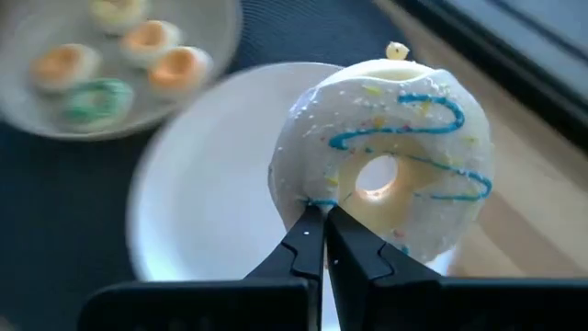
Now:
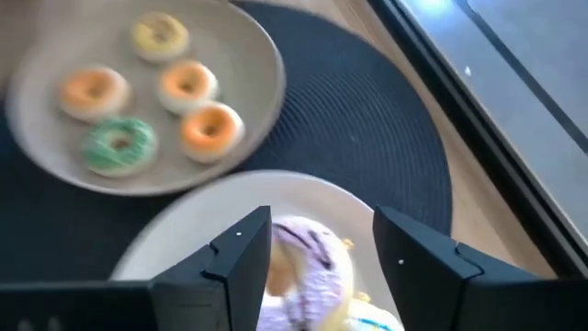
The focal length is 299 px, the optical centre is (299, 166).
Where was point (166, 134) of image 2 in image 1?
[140, 89]
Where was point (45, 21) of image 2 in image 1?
[14, 28]
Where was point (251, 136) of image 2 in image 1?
[216, 60]
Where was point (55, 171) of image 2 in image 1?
[41, 131]
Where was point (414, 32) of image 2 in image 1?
out of view
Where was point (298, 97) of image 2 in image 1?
[257, 32]
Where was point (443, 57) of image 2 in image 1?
out of view
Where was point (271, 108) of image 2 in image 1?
[229, 37]
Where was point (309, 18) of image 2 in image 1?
out of view
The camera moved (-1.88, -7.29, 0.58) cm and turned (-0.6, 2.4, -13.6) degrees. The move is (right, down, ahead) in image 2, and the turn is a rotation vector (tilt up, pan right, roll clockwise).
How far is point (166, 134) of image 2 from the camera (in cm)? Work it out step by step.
Same point in image 1: (140, 89)
Lens distortion: small
With the camera's turn undone = (140, 89) rotated by (0.6, -2.4, 13.6) degrees = (147, 46)
Parallax in y = 46 - 134 = -88 px
Pixels from centre = 46 - 166 = -120 px
Depth = (focal length × move down - pixels from centre × move ahead) / parallax = (299 × (-7.29) - (-120) × 0.58) / (-88) = (-2179.71 - (-69.6)) / (-88) = -2110.11 / (-88) = 24.0 cm
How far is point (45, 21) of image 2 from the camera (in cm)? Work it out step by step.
Same point in image 1: (14, 28)
Lens distortion: small
With the camera's turn undone = (14, 28) rotated by (0.6, -2.4, 13.6) degrees = (31, -49)
Parallax in y = -49 - 21 = -70 px
Pixels from centre = -49 - 166 = -215 px
Depth = (focal length × move down - pixels from centre × move ahead) / parallax = (299 × (-7.29) - (-215) × 0.58) / (-70) = (-2179.71 - (-124.7)) / (-70) = -2055.01 / (-70) = 29.4 cm
